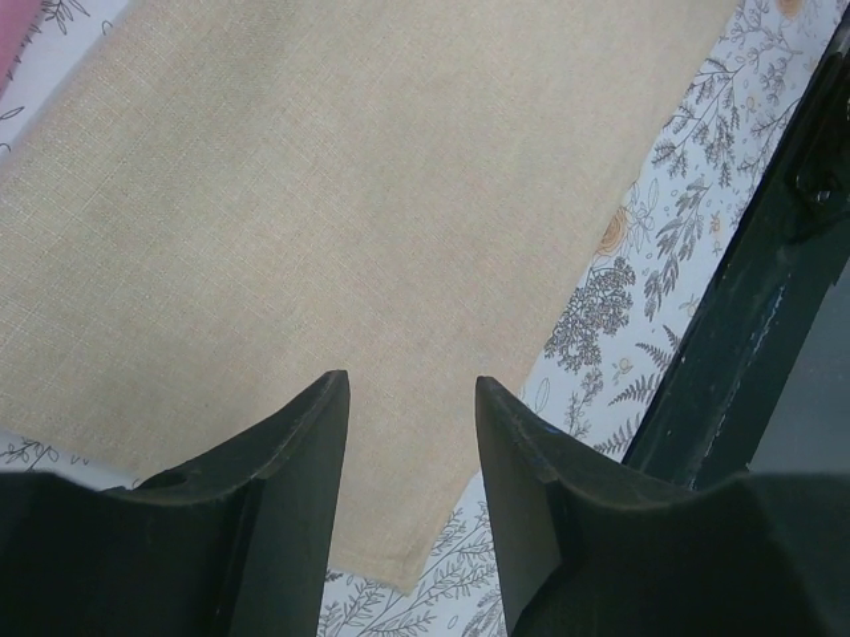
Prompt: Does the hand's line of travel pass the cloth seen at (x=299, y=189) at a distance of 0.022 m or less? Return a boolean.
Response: False

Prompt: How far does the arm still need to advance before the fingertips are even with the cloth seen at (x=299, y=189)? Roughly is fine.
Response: About 0.11 m.

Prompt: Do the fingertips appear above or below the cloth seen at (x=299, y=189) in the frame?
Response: Below.

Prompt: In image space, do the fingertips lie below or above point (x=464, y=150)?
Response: Below.

